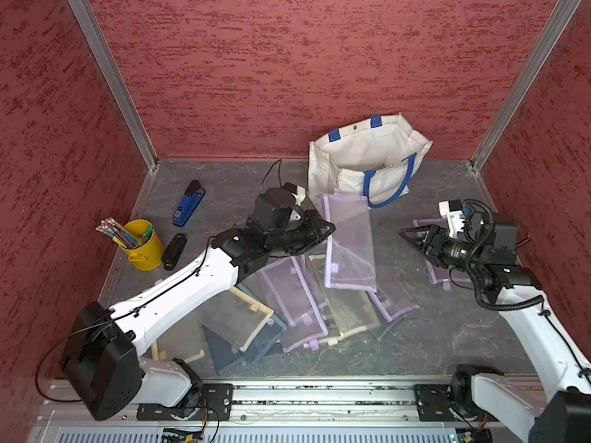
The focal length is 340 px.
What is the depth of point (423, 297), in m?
0.916
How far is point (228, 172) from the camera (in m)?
1.201
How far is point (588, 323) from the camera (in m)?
0.795
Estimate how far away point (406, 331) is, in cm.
85.8
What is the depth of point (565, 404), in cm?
40.2
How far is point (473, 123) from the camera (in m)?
1.139
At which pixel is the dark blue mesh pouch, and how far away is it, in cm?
(227, 358), 81.0 cm
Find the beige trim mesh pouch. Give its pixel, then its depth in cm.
(246, 318), 84.8 cm
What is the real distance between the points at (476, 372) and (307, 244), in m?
0.405
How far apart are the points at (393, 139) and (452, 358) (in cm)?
63.5
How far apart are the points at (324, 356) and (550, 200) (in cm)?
72.3
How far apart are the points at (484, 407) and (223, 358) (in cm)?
55.0
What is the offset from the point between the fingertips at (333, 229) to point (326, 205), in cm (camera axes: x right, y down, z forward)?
-1.4, -5.3, 2.2
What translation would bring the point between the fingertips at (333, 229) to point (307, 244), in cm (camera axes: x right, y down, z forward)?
-6.0, 2.3, -8.0
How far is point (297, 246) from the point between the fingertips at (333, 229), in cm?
12.0
